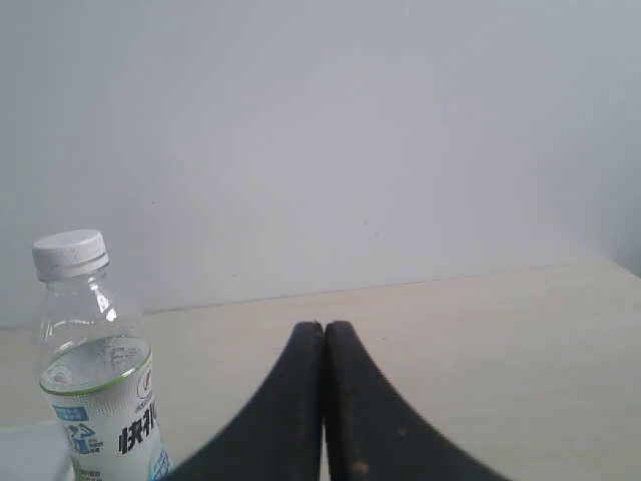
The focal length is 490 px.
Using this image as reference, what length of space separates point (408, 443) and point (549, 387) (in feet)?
1.55

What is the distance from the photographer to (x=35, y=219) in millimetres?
653

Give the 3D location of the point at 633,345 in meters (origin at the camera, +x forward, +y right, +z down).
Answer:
(0.520, 0.328, 0.130)

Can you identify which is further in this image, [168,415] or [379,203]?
[379,203]

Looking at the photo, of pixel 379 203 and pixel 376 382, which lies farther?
pixel 379 203

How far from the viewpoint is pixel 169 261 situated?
0.69 m

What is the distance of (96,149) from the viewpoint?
2.057ft

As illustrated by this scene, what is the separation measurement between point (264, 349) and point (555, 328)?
33.4 cm

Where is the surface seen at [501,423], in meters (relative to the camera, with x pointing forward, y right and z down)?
(0.435, 0.159, 0.177)

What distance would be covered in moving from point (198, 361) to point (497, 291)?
39.4 cm

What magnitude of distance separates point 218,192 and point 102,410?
382 millimetres

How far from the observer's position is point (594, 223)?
0.72m

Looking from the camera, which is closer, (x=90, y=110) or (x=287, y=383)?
(x=287, y=383)

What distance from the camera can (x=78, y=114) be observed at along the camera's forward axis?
2.001 ft

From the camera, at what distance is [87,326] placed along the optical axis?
310 millimetres

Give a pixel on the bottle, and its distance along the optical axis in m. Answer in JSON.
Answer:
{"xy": [95, 372], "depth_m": 0.308}

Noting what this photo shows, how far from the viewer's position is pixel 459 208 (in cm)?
69.6

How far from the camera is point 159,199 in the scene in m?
0.66
